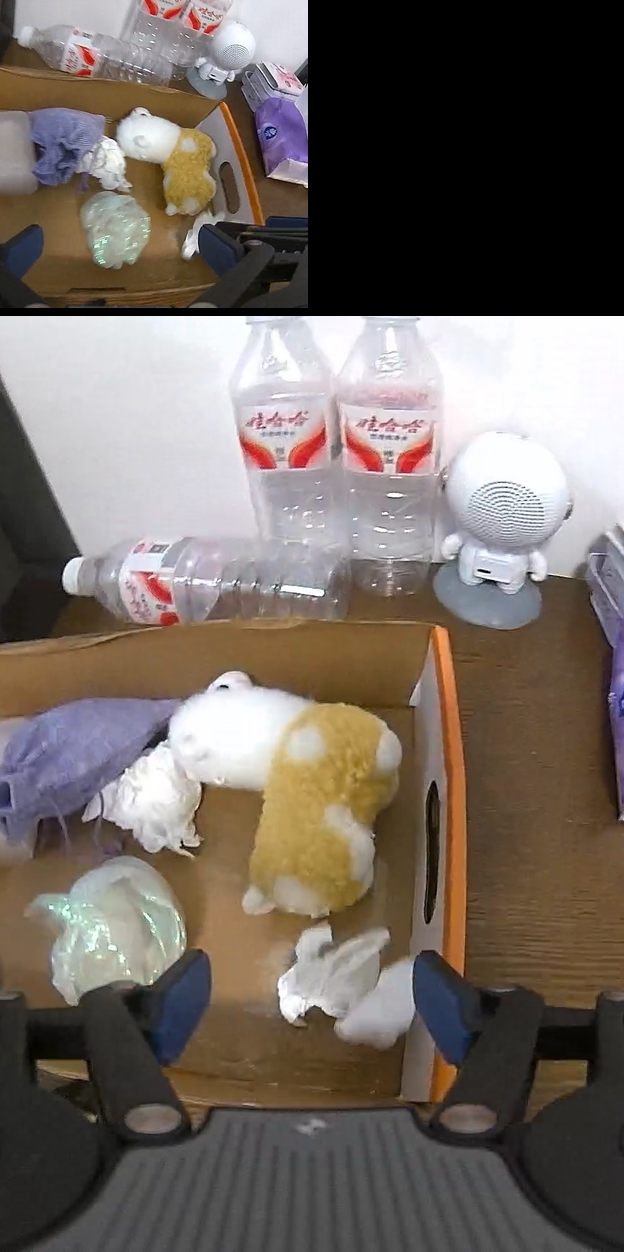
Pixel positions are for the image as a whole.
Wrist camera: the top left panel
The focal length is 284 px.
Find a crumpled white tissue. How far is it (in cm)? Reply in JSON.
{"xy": [110, 163], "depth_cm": 30.1}
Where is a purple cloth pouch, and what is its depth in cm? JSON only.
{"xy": [63, 148], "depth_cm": 24.2}
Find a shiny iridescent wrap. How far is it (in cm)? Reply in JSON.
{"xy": [116, 227], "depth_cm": 23.9}
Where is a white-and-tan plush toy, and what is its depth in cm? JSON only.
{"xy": [184, 166], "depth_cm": 30.2}
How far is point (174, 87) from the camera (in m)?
0.451
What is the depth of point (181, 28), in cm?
37.0
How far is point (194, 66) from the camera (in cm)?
45.5
